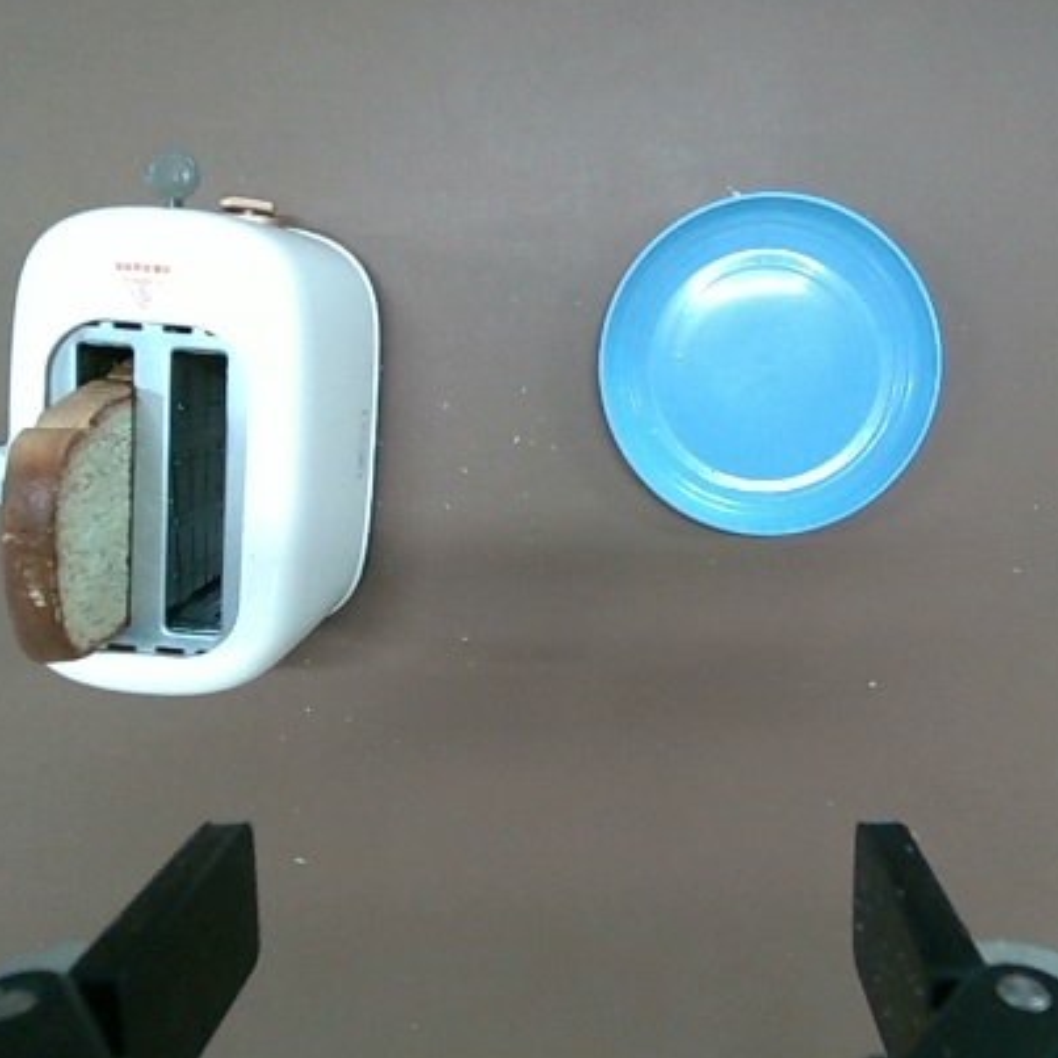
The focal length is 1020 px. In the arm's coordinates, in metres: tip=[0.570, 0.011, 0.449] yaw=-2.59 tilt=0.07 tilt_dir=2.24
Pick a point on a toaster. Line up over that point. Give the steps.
Toaster: at (237, 316)
Spot straight below the gripper: (601, 447)
Offset right in the image ≈ -0.154 m
Offset up in the image ≈ 0.083 m
Image right, in the arm's axes = (cos(yaw), sin(yaw)) = (cos(-2.59), sin(-2.59)) = (-0.852, -0.524)
Image up, in the arm's axes = (-sin(yaw), cos(yaw)) = (0.524, -0.852)
Move = offset right * image right + offset up * image up = -0.154 * (-0.852, -0.524) + 0.083 * (0.524, -0.852) = (0.175, 0.010) m
Goal = tip + move = (0.570, 0.011) + (0.175, 0.010) = (0.745, 0.021) m
Length of the move = sqrt(0.175^2 + 0.010^2) = 0.175 m
Already lined up (within 0.02 m)? 0.175 >= 0.02, so no
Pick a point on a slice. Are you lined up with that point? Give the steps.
Slice: at (69, 463)
Spot straight below the gripper: (601, 447)
Offset right in the image ≈ -0.201 m
Offset up in the image ≈ 0.028 m
Image right, in the arm's axes = (cos(yaw), sin(yaw)) = (cos(-2.59), sin(-2.59)) = (-0.852, -0.524)
Image up, in the arm's axes = (-sin(yaw), cos(yaw)) = (0.524, -0.852)
Move = offset right * image right + offset up * image up = -0.201 * (-0.852, -0.524) + 0.028 * (0.524, -0.852) = (0.186, 0.081) m
Goal = tip + move = (0.570, 0.011) + (0.186, 0.081) = (0.756, 0.092) m
Length of the move = sqrt(0.186^2 + 0.081^2) = 0.203 m
Lined up (within 0.02 m)? 0.203 >= 0.02, so no
